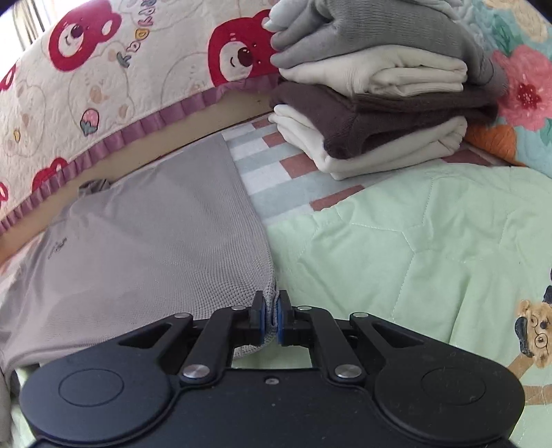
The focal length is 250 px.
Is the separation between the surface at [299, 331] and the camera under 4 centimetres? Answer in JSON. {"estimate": false}
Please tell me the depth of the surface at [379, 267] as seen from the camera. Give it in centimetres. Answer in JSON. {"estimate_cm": 19.2}
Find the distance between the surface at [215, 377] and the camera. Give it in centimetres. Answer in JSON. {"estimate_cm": 5.5}
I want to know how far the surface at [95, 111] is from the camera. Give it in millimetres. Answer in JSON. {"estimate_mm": 496}
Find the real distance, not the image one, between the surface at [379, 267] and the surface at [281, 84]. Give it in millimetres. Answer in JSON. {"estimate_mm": 390}
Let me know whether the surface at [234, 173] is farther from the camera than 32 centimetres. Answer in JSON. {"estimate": true}
